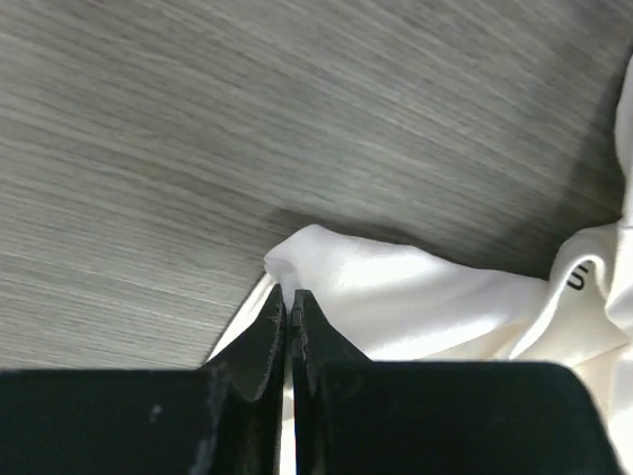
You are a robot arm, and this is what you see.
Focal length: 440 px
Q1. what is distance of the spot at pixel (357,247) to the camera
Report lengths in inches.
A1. 6.6 in

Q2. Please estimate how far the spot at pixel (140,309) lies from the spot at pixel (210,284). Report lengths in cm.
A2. 2.7 cm

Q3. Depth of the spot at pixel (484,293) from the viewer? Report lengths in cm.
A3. 18.6 cm

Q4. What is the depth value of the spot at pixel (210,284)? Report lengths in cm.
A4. 16.5 cm

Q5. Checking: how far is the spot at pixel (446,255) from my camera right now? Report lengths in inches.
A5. 7.5 in

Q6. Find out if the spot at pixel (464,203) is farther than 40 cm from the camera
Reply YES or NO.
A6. NO

